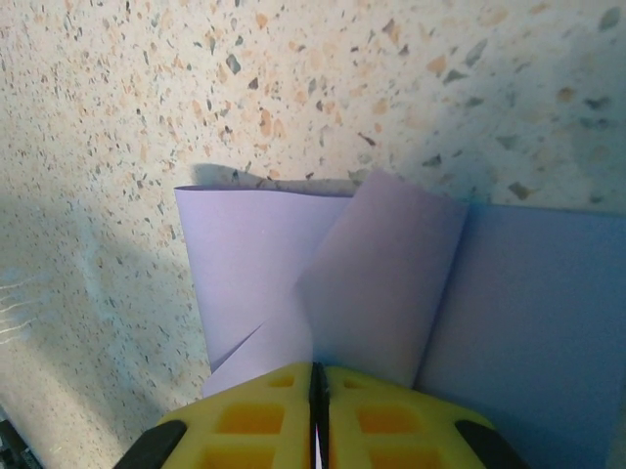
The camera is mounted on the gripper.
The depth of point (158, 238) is 13 centimeters.
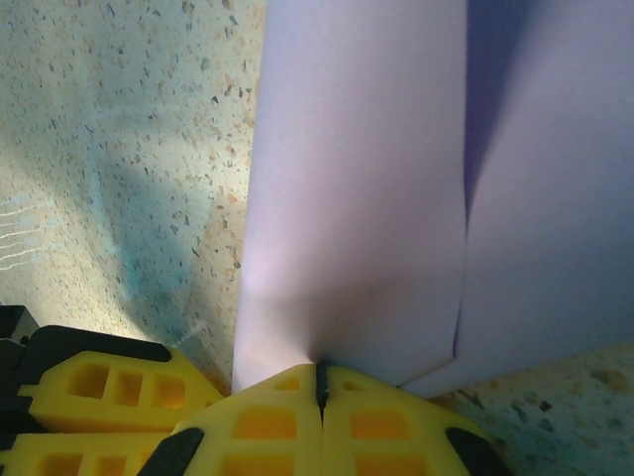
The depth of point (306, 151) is 8 centimeters.
